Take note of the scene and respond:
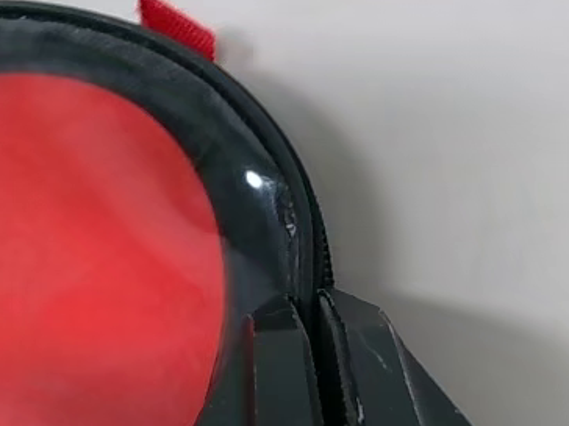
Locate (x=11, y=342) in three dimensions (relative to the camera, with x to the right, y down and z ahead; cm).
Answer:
(-5.0, 2.4, 11.0)

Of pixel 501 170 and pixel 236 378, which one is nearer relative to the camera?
pixel 236 378

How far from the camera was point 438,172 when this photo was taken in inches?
4.98

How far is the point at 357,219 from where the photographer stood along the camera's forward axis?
0.413 feet

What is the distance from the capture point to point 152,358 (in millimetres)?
102

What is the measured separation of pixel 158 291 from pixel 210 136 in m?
0.032

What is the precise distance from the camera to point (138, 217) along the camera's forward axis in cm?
11.5

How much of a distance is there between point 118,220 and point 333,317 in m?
0.052

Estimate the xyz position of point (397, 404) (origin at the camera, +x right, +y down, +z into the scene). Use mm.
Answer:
(12, 21, 67)

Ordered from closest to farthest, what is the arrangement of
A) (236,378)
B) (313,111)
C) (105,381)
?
(236,378) < (105,381) < (313,111)

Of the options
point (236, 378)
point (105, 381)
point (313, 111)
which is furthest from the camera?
point (313, 111)

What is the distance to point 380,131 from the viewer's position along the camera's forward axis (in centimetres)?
13.5

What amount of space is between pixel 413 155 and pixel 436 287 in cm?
3.0

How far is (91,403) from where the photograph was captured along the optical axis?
0.101m

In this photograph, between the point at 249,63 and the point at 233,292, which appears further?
the point at 249,63

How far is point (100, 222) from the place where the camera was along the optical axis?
4.59 inches

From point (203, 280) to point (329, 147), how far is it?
0.046 m

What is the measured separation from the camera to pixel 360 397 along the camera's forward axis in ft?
0.222

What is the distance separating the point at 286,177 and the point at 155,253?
2.7 cm

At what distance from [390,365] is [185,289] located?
0.045 metres

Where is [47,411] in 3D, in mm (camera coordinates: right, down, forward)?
(-41, 34, 102)

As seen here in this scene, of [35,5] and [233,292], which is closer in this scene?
[233,292]

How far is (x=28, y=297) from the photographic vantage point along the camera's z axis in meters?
0.113
